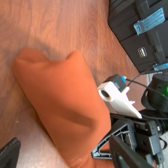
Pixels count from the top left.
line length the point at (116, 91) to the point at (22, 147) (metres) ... 0.169
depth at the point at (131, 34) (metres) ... 0.403
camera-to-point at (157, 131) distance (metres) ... 0.186
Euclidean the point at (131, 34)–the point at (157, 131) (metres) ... 0.337
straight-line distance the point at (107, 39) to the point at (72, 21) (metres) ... 0.168
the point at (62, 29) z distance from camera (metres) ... 0.191
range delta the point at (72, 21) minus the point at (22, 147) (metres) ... 0.122
